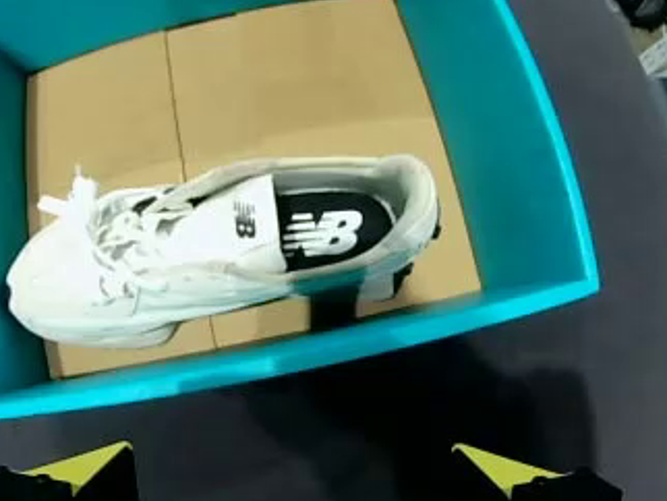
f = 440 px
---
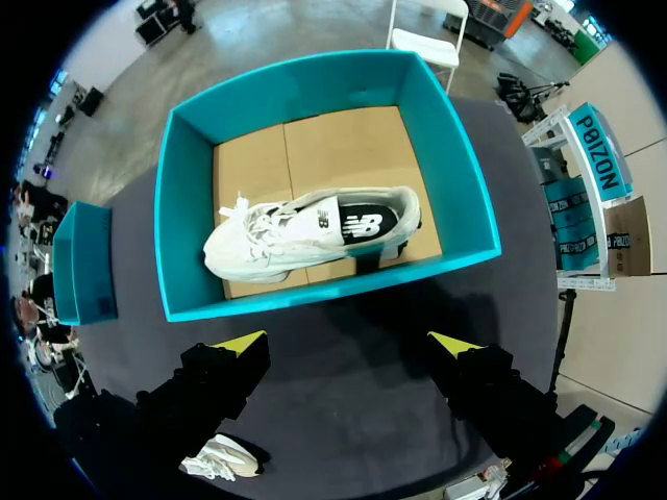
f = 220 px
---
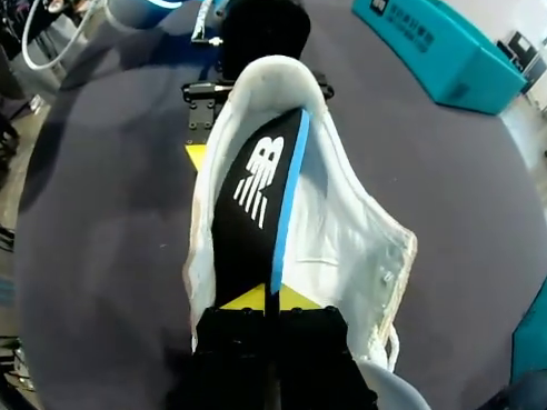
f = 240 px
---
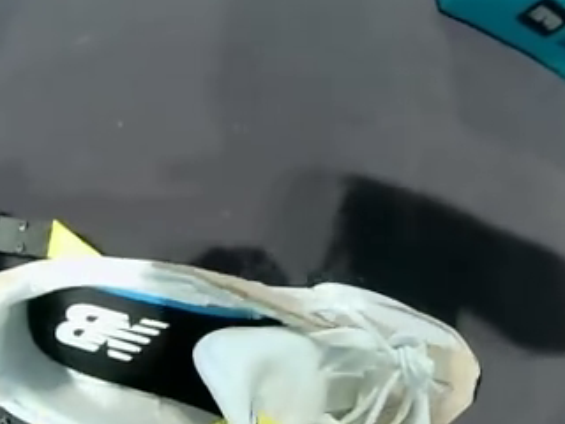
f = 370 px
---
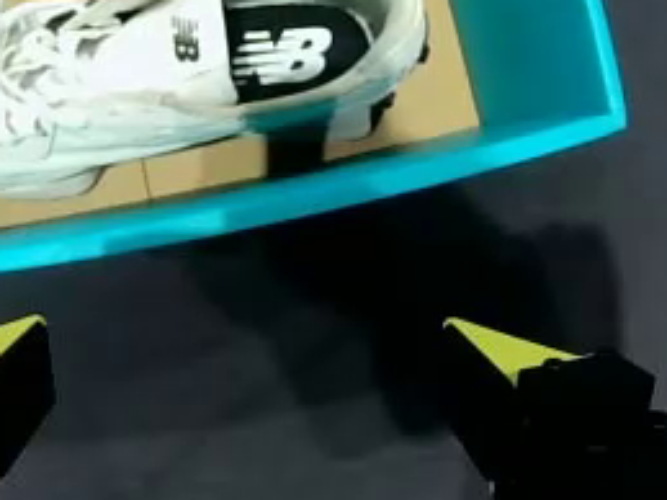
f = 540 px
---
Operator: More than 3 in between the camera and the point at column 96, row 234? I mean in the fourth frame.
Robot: yes
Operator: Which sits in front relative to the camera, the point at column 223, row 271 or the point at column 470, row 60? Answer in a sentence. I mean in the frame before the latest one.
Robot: In the comparison between the point at column 223, row 271 and the point at column 470, row 60, the closer to the camera is the point at column 223, row 271.
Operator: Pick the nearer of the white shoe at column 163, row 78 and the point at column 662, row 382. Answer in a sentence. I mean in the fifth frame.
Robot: Checking the white shoe at column 163, row 78 against the point at column 662, row 382, the one with less depth is the white shoe at column 163, row 78.
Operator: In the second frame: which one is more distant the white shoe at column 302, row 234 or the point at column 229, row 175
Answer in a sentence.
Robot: Between the white shoe at column 302, row 234 and the point at column 229, row 175, the more distant from the lens is the point at column 229, row 175.
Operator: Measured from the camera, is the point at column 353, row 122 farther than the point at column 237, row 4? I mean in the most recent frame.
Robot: yes
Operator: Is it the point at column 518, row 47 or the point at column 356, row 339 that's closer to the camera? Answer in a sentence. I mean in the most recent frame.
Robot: Of the point at column 518, row 47 and the point at column 356, row 339, the camera is closer to the point at column 518, row 47.
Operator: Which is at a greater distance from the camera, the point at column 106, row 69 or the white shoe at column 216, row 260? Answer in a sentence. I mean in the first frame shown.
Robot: When the point at column 106, row 69 and the white shoe at column 216, row 260 are compared by camera distance, the farther is the point at column 106, row 69.
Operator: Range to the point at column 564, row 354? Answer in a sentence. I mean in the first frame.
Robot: From the look of it, the point at column 564, row 354 is 13.3 in from the camera.
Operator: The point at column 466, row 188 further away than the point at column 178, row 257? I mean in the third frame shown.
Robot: yes
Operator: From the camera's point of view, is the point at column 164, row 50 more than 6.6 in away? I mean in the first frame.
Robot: yes
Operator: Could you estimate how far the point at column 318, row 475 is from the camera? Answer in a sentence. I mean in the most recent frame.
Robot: In camera coordinates, the point at column 318, row 475 has a depth of 14.2 in.
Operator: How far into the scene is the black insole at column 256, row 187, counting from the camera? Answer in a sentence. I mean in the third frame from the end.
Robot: The depth of the black insole at column 256, row 187 is 4.4 in.
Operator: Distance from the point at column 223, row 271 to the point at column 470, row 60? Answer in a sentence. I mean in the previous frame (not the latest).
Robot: As the crow flies, the point at column 470, row 60 to the point at column 223, row 271 is 12.6 in.
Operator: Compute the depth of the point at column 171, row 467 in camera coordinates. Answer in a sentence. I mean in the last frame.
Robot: In camera coordinates, the point at column 171, row 467 has a depth of 13.5 in.
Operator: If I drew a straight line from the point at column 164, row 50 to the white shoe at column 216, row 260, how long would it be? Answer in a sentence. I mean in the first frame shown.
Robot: The Euclidean distance from the point at column 164, row 50 to the white shoe at column 216, row 260 measures 9.2 in.
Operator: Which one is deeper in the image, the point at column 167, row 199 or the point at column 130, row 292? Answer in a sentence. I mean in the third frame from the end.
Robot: When the point at column 130, row 292 and the point at column 167, row 199 are compared by camera distance, the farther is the point at column 167, row 199.
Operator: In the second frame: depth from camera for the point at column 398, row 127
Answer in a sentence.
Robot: The point at column 398, row 127 sits 13.0 in from the camera.
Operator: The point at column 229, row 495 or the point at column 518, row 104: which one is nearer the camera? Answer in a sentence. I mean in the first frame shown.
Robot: Between the point at column 229, row 495 and the point at column 518, row 104, the one closer to the camera is the point at column 518, row 104.
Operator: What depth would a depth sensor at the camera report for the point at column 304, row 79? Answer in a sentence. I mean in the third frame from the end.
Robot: The distance from the camera to the point at column 304, row 79 is 4.3 in.
